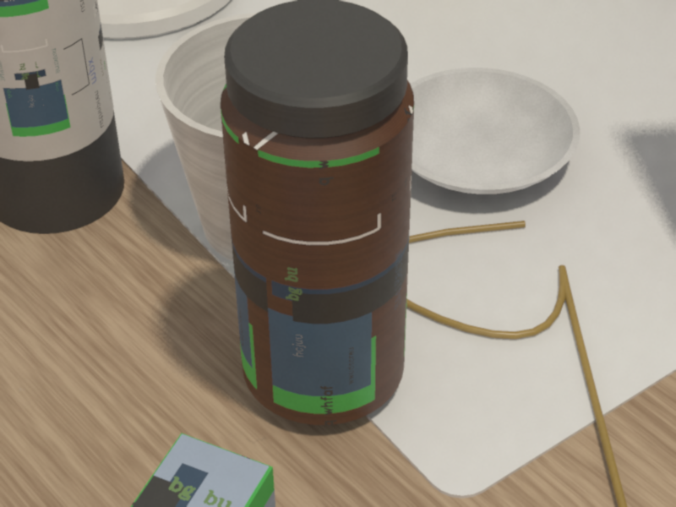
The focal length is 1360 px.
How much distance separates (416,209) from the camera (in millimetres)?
581

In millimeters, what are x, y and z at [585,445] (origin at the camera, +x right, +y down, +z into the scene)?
(89, 69, 490)

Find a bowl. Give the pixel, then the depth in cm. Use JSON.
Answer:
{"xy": [489, 130], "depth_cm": 61.3}

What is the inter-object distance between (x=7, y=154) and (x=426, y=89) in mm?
190

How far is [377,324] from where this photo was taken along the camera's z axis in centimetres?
46.2

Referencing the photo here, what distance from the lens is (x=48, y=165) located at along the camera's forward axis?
0.549m

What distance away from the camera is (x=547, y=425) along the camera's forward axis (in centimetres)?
49.5

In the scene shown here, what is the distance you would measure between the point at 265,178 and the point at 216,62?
0.154 metres

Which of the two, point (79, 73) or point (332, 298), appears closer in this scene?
point (332, 298)

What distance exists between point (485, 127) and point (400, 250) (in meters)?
0.179

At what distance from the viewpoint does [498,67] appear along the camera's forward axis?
0.655m

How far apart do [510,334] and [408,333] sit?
0.129 ft

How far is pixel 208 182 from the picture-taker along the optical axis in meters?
0.523

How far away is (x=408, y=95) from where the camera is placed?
1.392 ft

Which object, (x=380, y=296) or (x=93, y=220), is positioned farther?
(x=93, y=220)

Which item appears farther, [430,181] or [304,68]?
[430,181]

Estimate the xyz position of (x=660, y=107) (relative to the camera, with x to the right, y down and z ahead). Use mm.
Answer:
(149, -67, 631)

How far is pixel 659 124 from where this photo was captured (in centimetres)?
62.2
